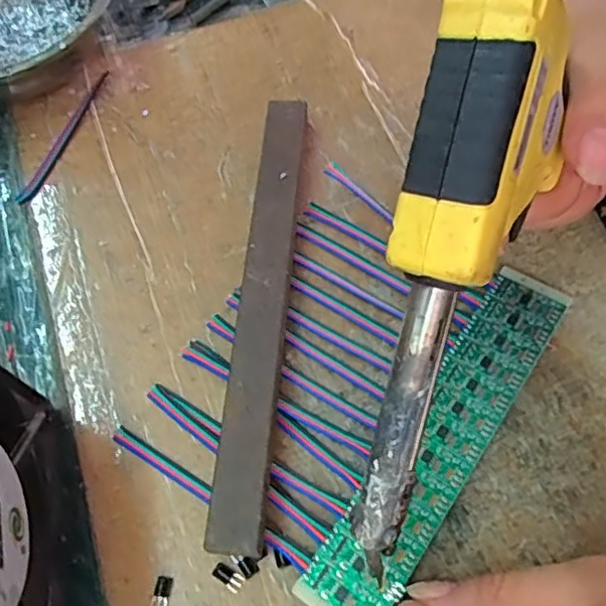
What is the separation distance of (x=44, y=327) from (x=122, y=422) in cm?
6.5

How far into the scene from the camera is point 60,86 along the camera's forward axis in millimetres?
342

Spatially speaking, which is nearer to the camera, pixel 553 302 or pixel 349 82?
pixel 553 302

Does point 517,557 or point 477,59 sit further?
point 517,557

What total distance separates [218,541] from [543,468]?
0.129m

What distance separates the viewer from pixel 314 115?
13.07 inches

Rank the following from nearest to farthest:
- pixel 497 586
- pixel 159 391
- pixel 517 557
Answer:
pixel 497 586 → pixel 517 557 → pixel 159 391

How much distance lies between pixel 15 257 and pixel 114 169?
2.60 inches

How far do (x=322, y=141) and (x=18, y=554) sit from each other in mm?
232

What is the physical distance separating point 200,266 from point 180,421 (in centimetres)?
7.6

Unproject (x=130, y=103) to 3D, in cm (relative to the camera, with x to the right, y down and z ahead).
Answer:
(-9.6, -11.2, 34.3)

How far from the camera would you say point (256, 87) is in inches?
13.55

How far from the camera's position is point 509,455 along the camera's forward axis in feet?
0.807

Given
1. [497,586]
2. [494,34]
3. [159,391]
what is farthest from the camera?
[159,391]

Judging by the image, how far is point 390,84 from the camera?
1.114 feet

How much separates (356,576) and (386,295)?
11.9 cm

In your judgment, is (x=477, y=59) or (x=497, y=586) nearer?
(x=477, y=59)

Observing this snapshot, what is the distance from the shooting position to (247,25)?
36.7 cm

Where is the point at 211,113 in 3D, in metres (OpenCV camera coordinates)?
(-0.050, -0.104, 0.337)

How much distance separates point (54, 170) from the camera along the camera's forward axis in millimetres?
320

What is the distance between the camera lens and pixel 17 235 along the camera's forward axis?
30.9 centimetres

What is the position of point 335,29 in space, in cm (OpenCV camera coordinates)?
(1.9, -16.1, 36.2)

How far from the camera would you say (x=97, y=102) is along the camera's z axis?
341mm
